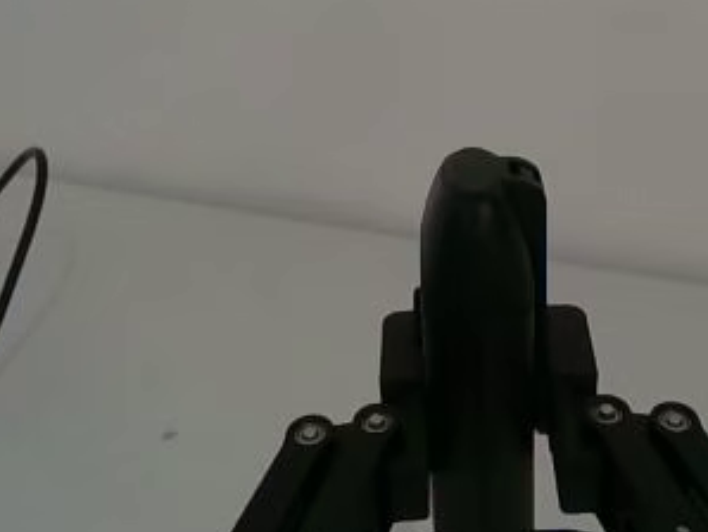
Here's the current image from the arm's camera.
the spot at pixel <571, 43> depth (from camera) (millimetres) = 489
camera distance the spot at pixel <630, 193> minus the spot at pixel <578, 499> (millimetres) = 378
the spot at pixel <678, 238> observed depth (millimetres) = 535
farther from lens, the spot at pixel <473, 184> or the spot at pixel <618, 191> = spot at pixel <618, 191>
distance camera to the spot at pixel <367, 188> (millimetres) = 584
